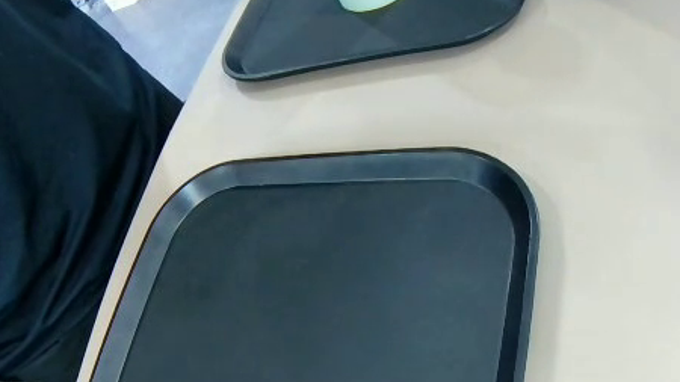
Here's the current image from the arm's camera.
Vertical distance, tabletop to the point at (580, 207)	0 mm
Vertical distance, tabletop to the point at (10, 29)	162 mm
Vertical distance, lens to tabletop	253 mm
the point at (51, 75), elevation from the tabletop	107 mm
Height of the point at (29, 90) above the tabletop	116 mm
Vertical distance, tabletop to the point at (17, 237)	55 mm
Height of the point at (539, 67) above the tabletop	0 mm
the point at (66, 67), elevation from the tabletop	100 mm
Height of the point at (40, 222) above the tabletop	45 mm
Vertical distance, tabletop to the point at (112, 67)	58 mm
